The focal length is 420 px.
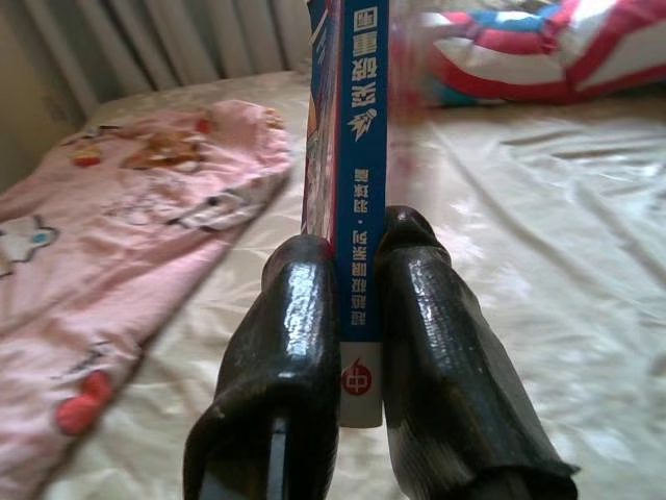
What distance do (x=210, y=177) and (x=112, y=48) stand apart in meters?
0.765

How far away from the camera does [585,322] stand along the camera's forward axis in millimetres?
483

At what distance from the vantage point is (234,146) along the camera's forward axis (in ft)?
3.019

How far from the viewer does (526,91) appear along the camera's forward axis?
0.885 m

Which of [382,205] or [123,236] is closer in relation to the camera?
[382,205]

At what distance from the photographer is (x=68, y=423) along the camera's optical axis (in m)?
0.435

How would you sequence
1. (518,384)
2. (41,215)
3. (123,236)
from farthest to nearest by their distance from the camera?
(41,215) > (123,236) > (518,384)

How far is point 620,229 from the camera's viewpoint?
23.28 inches

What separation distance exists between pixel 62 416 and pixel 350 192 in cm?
48.9

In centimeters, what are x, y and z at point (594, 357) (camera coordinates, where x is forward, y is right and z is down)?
(44.8, 28.9, 12.1)

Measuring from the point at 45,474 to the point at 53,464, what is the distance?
0.010 metres

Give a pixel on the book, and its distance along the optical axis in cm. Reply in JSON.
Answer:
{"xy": [359, 136], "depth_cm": 8.2}

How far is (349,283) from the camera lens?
0.080 meters

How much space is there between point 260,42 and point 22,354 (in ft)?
3.700

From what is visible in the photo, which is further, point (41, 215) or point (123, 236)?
point (41, 215)

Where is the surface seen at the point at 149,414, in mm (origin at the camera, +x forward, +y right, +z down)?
(473, -204, 191)

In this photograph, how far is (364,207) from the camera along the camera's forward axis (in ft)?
0.267

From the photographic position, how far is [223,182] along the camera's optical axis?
0.811 meters
